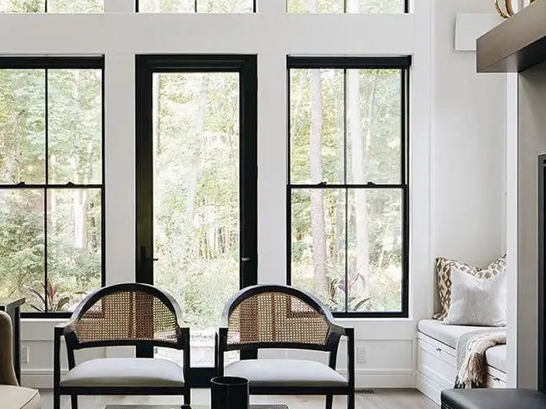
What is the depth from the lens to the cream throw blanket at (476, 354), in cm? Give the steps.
Edge pixels: (480, 331), (480, 387)
Actual span parallel to the image plane ≈ 29.9 cm
Span in pixels = 387 - 331 = 56 px
Focal length ≈ 890 px
Depth = focal length · actual span / span in pixels = 890 · 29.9 / 56 = 475.2 cm
